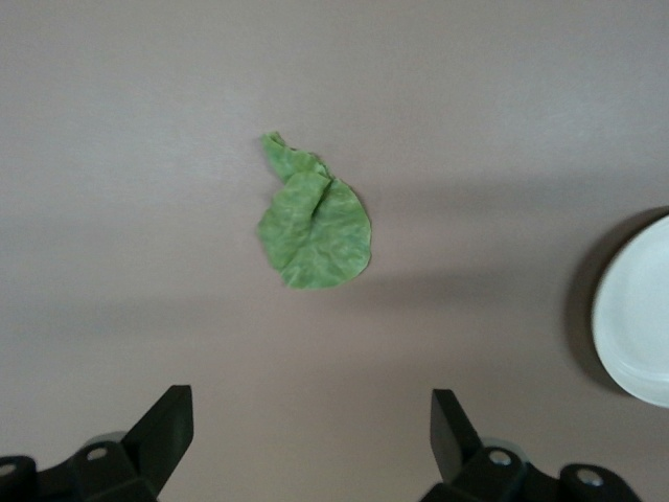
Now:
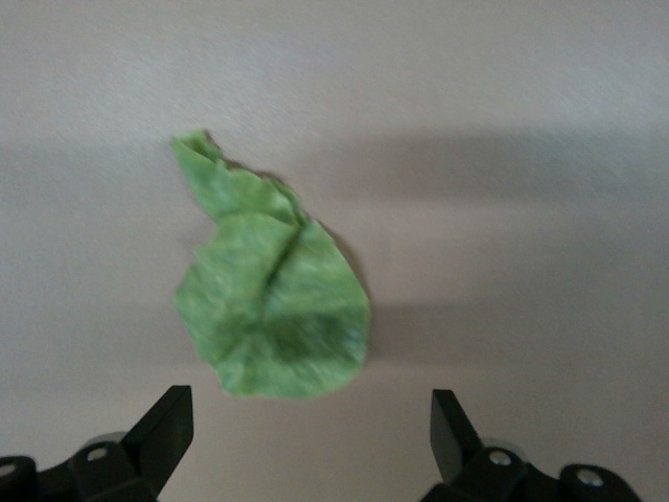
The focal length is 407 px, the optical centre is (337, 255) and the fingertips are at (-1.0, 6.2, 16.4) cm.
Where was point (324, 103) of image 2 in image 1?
[341, 114]
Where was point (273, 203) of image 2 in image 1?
[316, 168]
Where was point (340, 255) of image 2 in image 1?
[354, 195]
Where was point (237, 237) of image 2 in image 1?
[299, 185]
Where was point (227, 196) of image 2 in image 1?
[290, 166]
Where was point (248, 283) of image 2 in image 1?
[305, 212]
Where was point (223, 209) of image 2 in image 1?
[288, 174]
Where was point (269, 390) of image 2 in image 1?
[313, 284]
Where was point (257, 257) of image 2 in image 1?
[309, 197]
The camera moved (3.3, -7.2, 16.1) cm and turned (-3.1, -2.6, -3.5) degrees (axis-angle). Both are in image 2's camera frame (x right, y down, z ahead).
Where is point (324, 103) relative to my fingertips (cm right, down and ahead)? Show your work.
Same point in image 1: (341, 114)
Lens distortion: small
Without the rotation = (341, 114) rotated by (3.1, 2.6, 3.5) degrees = (369, 90)
Parallax in x = 369 - 324 = 45 px
Pixels from centre = 369 - 337 = 32 px
Depth = (focal length * move right - pixels from centre * move ahead) / parallax = (407 * 3.3 - 32 * 16.1) / 45 = (1343.1 - 515.2) / 45 = 827.9 / 45 = 18.4 cm
Right of the camera = (x - centre x) * depth / focal length = (324 - 337) * 18.4 / 407 = -0.6 cm
Down from the camera = (y - centre y) * depth / focal length = (103 - 255) * 18.4 / 407 = -6.9 cm
Offset = (right, down, depth) - fingertips = (-0.6, -6.9, 18.4) - (-1.0, 6.2, 16.4) = (0.4, -13.1, 2.0) cm
Between the fingers? no
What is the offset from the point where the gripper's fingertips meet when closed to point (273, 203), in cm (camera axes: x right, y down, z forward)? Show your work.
Same point in image 1: (316, 168)
Lens distortion: small
Without the rotation = (316, 168) rotated by (3.1, 2.6, 3.5) degrees = (340, 144)
Parallax in x = 340 - 273 = 67 px
Pixels from centre = 340 - 337 = 3 px
Depth = (focal length * move right - pixels from centre * move ahead) / parallax = (407 * 3.3 - 3 * 16.1) / 67 = (1343.1 - 48.3) / 67 = 1294.8 / 67 = 19.3 cm
Right of the camera = (x - centre x) * depth / focal length = (273 - 337) * 19.3 / 407 = -3.0 cm
Down from the camera = (y - centre y) * depth / focal length = (203 - 255) * 19.3 / 407 = -2.5 cm
Offset = (right, down, depth) - fingertips = (-3.0, -2.5, 19.3) - (-1.0, 6.2, 16.4) = (-2.0, -8.7, 2.9) cm
Between the fingers? no
